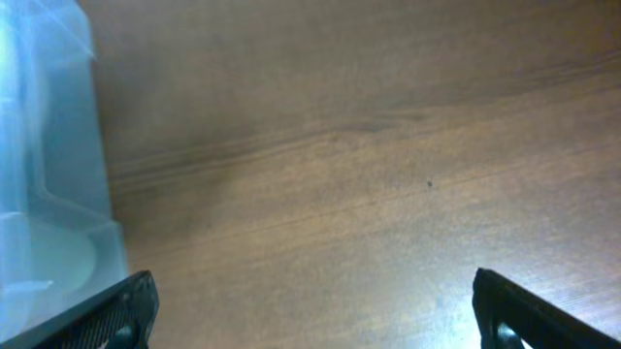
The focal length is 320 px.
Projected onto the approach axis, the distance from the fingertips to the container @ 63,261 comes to 11.7 cm.
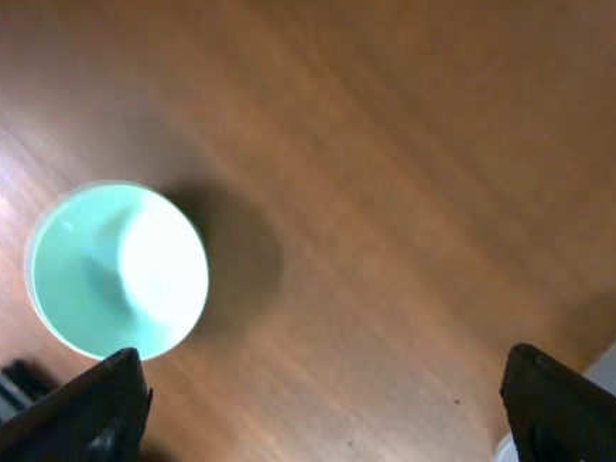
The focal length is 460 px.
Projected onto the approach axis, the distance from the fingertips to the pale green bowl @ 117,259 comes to 22.5 cm.
